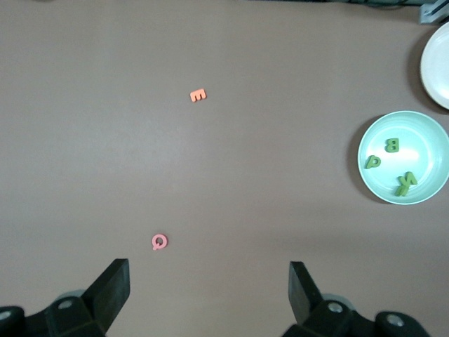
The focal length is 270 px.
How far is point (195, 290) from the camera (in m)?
0.606
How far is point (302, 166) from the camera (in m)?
0.597
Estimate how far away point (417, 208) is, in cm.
59.0
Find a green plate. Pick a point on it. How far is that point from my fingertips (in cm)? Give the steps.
Where the fingertips would meet: at (209, 274), depth ≈ 16.4 cm
Green plate: at (421, 143), depth ≈ 58.4 cm
Ahead = object depth − fingertip depth = 58.4 − 16.4 = 42.0 cm
Right of the fingertips ≈ 43.3 cm
Down from the fingertips ≈ -12.3 cm
Total distance = √(ahead² + right² + down²) = √(42.0² + 43.3² + (-12.3)²) = 61.6 cm
